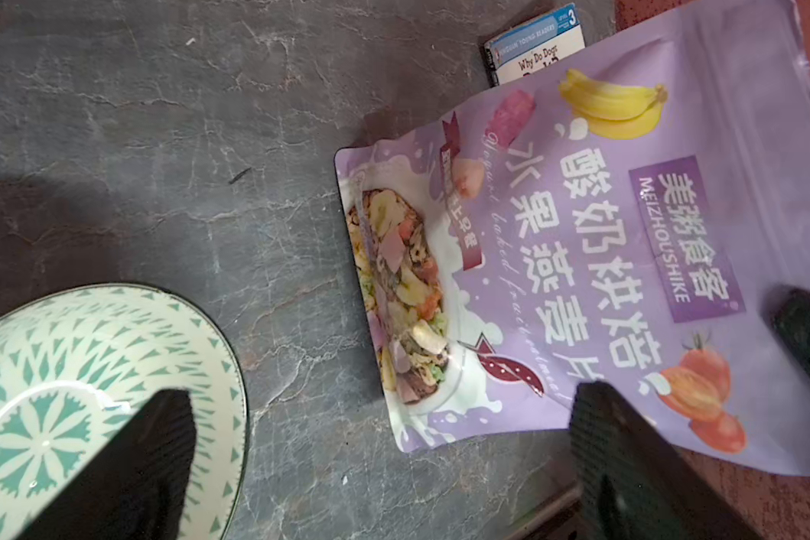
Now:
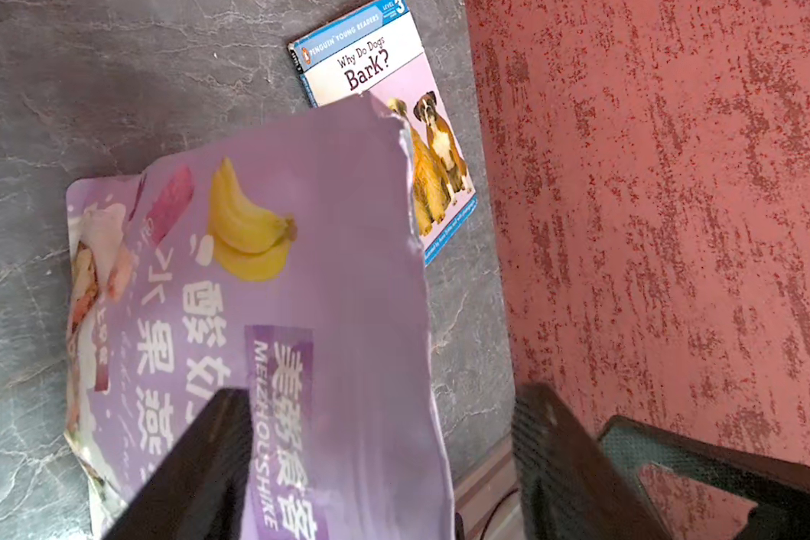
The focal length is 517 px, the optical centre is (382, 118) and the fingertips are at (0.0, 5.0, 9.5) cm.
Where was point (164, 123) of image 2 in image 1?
[398, 100]
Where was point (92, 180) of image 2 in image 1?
[354, 150]
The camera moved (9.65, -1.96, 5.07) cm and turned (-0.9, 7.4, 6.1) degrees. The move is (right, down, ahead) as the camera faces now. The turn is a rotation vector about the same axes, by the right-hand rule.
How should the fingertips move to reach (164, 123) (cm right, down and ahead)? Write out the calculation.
Same point in image 1: (398, 100)
Lens distortion: small
Without the rotation = (398, 100) rotated by (0.9, -7.4, -6.1) degrees = (329, 94)
Parallax in x = 329 - 164 = 165 px
Pixels from centre = 329 - 382 = -53 px
Depth = (focal length × move right - pixels from centre × move ahead) / parallax = (517 × 9.65 - (-53) × 5.07) / 165 = (4989.05 - (-268.71)) / 165 = 5257.76 / 165 = 31.9 cm
Right of the camera = (x - centre x) × depth / focal length = (164 - 382) × 31.9 / 517 = -13.5 cm
Down from the camera = (y - centre y) × depth / focal length = (123 - 118) × 31.9 / 517 = 0.3 cm
Offset = (right, down, depth) - fingertips = (-13.5, 0.3, 31.9) - (0.0, 5.0, 9.5) = (-13.5, -4.7, 22.4) cm
Would the fingertips close on that exact spot? no
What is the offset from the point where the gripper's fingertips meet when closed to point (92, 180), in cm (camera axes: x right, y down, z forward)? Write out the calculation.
Same point in image 1: (354, 150)
Lens distortion: small
Without the rotation = (354, 150) rotated by (0.9, -7.4, -6.1) degrees = (290, 149)
Parallax in x = 290 - 92 = 198 px
Pixels from centre = 290 - 382 = -92 px
Depth = (focal length × move right - pixels from centre × move ahead) / parallax = (517 × 9.65 - (-92) × 5.07) / 198 = (4989.05 - (-466.44)) / 198 = 5455.49 / 198 = 27.6 cm
Right of the camera ≈ -15.5 cm
Down from the camera ≈ 3.1 cm
Offset = (right, down, depth) - fingertips = (-15.5, 3.1, 27.6) - (0.0, 5.0, 9.5) = (-15.5, -1.9, 18.1) cm
Would the fingertips close on that exact spot? no
